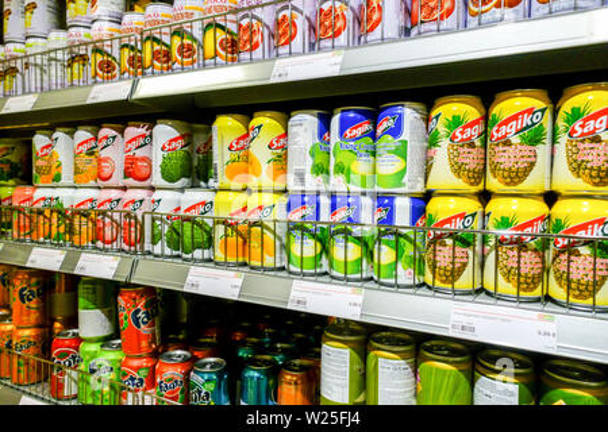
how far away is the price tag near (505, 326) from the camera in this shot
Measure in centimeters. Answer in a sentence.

The price tag near (505, 326) appears at a camera distance of 58 cm.

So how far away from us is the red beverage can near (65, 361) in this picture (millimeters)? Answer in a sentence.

In this image, the depth of the red beverage can near (65, 361) is roughly 972 mm.

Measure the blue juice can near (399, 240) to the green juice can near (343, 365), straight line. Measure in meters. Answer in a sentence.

The actual distance between the blue juice can near (399, 240) and the green juice can near (343, 365) is close to 0.17 m.

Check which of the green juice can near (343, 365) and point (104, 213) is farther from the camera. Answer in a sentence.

From the camera's viewpoint, the farther of the green juice can near (343, 365) and point (104, 213) is point (104, 213).

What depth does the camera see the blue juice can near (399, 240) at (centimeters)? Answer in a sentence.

Measured from the camera, the blue juice can near (399, 240) is 68 cm away.

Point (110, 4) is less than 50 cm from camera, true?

No.

